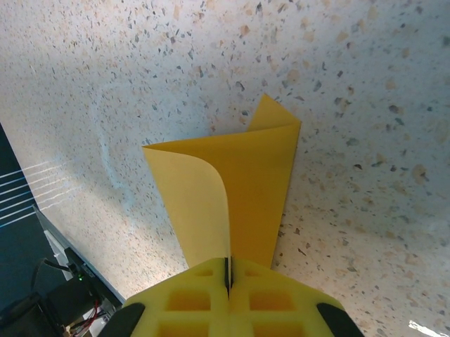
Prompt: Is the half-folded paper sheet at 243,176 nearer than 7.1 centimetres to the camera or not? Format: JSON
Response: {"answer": false}

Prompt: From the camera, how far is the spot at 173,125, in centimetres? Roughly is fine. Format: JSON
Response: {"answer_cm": 15}

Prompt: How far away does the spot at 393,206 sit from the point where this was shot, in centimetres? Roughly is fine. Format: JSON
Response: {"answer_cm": 8}

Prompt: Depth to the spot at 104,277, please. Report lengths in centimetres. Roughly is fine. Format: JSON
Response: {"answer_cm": 41}

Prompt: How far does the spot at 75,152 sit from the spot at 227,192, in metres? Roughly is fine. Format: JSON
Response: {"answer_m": 0.23}

